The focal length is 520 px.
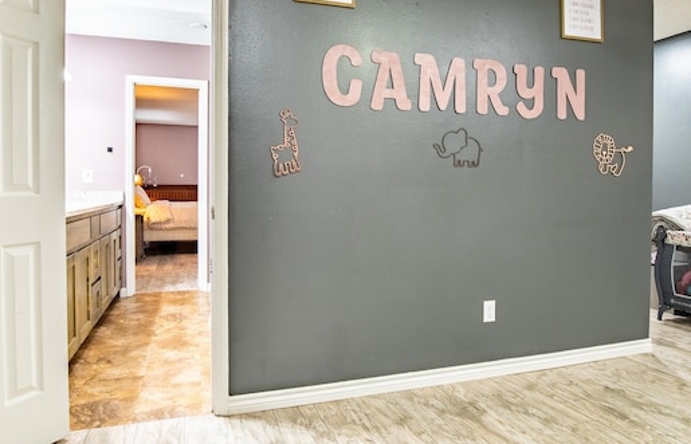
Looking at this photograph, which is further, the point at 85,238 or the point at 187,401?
the point at 85,238

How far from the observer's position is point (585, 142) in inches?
116

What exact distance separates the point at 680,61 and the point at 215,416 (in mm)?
4661

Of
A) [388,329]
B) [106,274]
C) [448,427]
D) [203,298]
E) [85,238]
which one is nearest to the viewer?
[448,427]

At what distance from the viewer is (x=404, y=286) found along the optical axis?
2584mm

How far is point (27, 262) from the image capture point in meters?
1.94

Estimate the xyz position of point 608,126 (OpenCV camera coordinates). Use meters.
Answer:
(1.55, -0.56, 2.99)

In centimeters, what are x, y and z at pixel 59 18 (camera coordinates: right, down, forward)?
(-109, -78, 202)

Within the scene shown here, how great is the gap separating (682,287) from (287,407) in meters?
3.11

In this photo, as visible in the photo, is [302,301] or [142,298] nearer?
[302,301]

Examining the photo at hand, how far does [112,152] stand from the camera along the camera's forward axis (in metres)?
4.87

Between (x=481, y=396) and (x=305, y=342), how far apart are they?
0.89 meters

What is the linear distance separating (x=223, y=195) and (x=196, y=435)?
3.28 feet

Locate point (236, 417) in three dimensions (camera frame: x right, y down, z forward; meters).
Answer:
(-0.48, 0.86, 2.30)

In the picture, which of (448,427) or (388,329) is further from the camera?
(388,329)

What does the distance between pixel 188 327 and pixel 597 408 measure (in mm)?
2739

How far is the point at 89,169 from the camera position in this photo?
484 cm

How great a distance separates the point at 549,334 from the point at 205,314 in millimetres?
2626

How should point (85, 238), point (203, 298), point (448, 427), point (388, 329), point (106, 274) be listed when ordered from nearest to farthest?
point (448, 427)
point (388, 329)
point (85, 238)
point (106, 274)
point (203, 298)

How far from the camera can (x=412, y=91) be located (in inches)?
101

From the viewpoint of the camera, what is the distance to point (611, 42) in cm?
298

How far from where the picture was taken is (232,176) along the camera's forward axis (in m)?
2.30

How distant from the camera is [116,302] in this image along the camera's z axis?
4.65 m
